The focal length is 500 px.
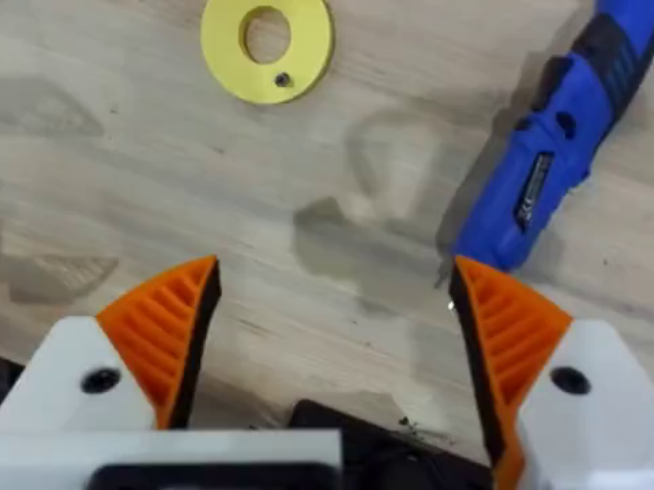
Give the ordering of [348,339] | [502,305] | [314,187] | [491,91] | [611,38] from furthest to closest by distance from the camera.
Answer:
[348,339] > [314,187] > [491,91] > [611,38] > [502,305]

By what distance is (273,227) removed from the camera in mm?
382

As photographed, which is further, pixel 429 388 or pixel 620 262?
pixel 429 388

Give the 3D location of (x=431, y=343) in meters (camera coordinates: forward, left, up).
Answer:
(0.393, -0.082, -0.078)

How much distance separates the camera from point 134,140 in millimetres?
376

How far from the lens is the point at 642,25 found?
0.941ft

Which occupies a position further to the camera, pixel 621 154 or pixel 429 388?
pixel 429 388

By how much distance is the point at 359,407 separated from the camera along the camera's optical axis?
41.6 cm

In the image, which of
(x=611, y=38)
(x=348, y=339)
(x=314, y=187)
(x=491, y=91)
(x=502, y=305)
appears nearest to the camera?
(x=502, y=305)

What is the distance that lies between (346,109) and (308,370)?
0.692 ft

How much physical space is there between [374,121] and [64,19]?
23.7cm

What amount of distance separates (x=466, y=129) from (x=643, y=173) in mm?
123

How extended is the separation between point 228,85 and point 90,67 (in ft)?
0.365

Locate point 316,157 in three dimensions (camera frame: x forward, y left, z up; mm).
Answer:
(364, 8, 64)

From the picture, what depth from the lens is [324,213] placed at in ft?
1.228

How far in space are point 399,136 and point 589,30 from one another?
0.130m

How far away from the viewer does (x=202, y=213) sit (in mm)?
385

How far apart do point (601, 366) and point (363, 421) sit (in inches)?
12.73

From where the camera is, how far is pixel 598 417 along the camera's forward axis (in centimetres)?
9.3

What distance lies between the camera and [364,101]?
0.350 m

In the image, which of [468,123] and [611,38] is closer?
[611,38]

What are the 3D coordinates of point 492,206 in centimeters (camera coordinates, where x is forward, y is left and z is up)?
(32.1, -10.6, 2.5)

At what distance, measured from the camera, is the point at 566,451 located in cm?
8.7
